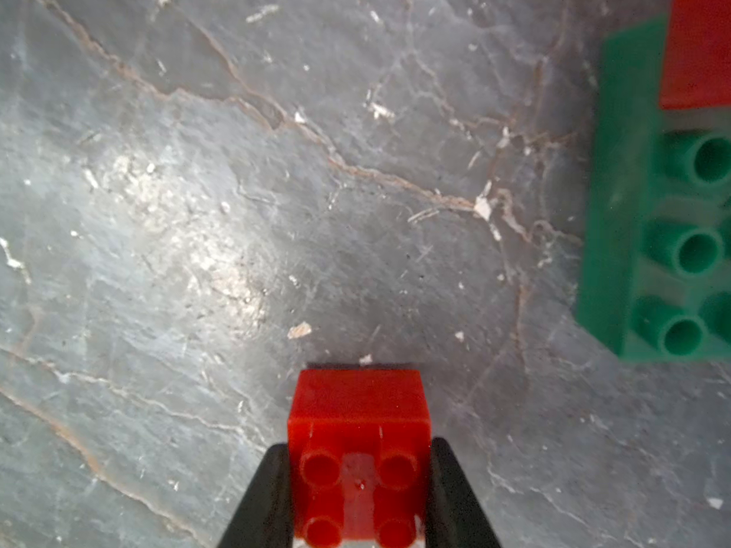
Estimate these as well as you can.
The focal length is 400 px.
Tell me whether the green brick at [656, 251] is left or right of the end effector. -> Hmm, right.
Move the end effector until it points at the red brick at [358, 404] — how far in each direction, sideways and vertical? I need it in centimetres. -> 0.0 cm to the right and 1.8 cm up, then it's aligned.
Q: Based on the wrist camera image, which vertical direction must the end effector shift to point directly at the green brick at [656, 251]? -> Shift up.
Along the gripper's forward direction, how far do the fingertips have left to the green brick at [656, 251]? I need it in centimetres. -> I'd say 0.8 cm.
